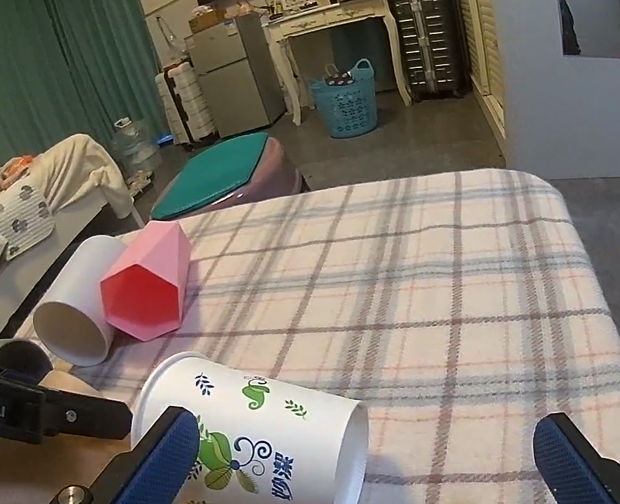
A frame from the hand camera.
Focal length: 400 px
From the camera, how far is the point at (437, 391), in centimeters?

~18.0 cm

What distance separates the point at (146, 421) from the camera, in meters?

~0.135 m

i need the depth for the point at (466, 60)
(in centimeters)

~212.9 cm

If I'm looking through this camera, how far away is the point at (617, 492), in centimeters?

~5.2 cm

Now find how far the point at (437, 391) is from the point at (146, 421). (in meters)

~0.133 m

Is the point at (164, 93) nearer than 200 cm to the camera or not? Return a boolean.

False

